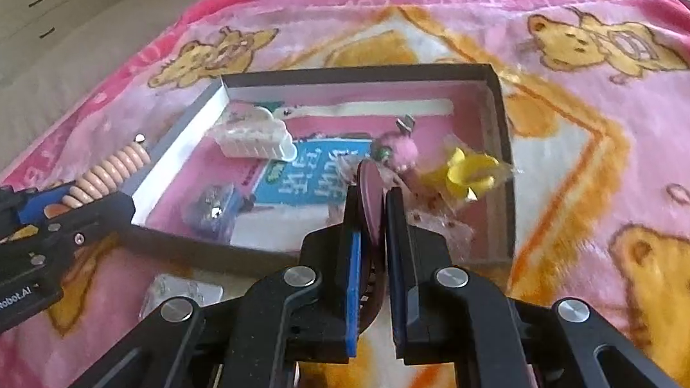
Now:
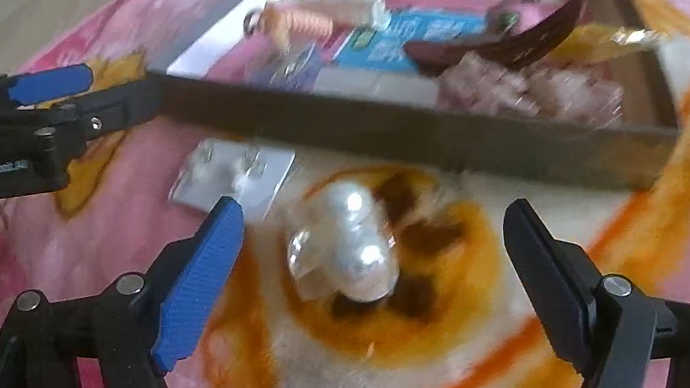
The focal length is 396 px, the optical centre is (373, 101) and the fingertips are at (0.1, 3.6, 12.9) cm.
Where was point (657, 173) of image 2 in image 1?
[503, 284]
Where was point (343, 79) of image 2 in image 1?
[257, 221]
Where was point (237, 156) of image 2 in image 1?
[183, 290]
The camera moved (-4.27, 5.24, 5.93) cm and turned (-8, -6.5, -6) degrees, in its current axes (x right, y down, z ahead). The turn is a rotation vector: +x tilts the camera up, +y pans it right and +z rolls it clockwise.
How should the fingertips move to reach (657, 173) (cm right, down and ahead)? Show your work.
Same point in image 1: (503, 284)
Lens distortion: too large to triangulate
Depth ~ 14.5 cm
Right of the camera ~ 13.1 cm
Down from the camera ~ 3.3 cm
Offset = (right, down, depth) - fingertips = (13.1, 3.3, 14.5) - (0.1, 3.6, 12.9) = (13.0, -0.3, 1.6) cm
Is that point where the fingertips would close? no
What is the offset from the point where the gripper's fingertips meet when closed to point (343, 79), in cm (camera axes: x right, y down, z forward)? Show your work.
Same point in image 1: (257, 221)
Lens distortion: too large to triangulate
Depth ~ 21.6 cm
Right of the camera = (x - centre x) * depth / focal length = (343 - 373) * 21.6 / 396 = -1.6 cm
Down from the camera = (y - centre y) * depth / focal length = (79 - 101) * 21.6 / 396 = -1.2 cm
Offset = (right, down, depth) - fingertips = (-1.6, -1.2, 21.6) - (0.1, 3.6, 12.9) = (-1.7, -4.8, 8.7) cm
Is that point where the fingertips would close? no
